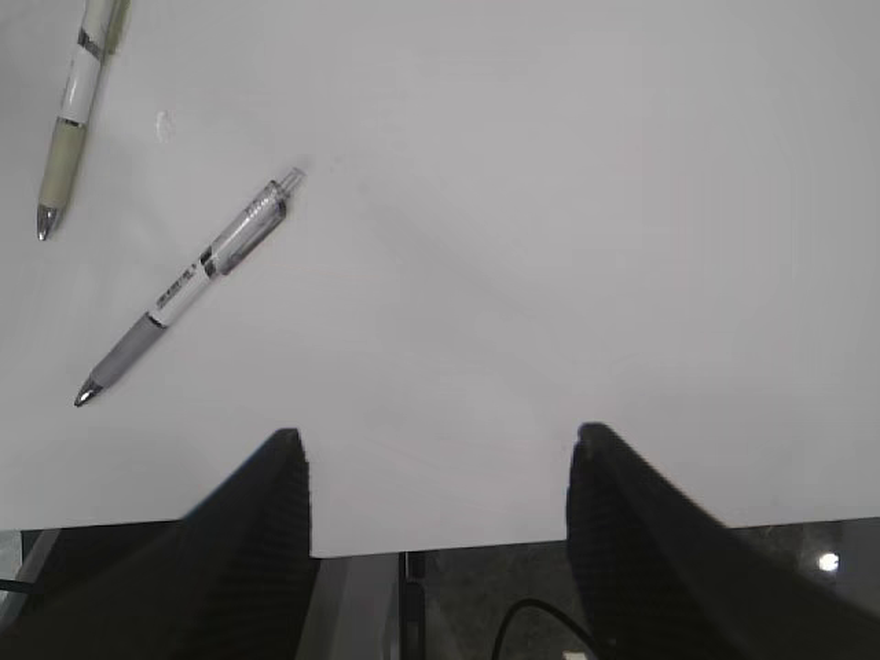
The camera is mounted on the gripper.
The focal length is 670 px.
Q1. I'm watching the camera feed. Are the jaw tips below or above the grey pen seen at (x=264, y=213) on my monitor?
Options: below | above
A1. below

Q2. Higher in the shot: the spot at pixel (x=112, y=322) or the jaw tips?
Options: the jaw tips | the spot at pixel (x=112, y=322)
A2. the spot at pixel (x=112, y=322)

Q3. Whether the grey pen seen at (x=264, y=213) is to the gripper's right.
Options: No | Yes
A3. No

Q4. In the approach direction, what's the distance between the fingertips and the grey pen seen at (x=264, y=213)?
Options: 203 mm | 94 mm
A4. 203 mm

